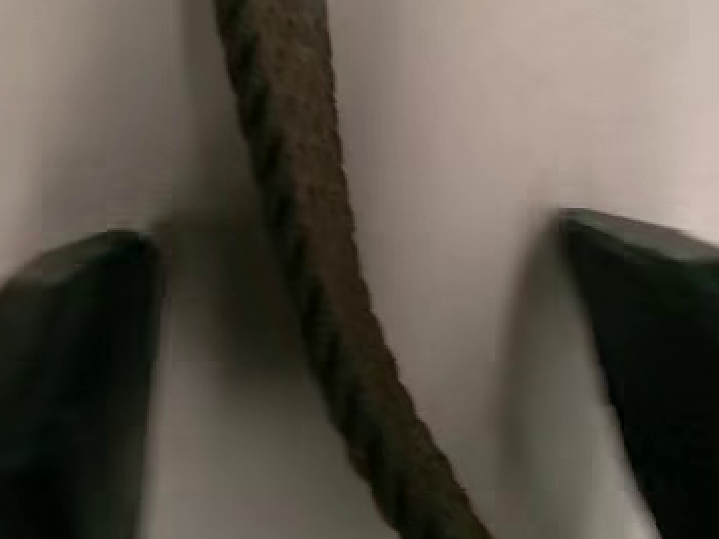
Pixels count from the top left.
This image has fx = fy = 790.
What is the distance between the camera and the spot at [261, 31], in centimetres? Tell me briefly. 7.3cm, roughly.
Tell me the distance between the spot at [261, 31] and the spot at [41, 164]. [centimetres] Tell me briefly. Approximately 3.9cm.
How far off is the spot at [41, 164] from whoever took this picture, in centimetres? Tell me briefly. 9.5cm or so.
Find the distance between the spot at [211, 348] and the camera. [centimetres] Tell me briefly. Maybe 9.5cm.
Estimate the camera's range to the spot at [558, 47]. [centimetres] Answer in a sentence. The depth is 10.1cm.
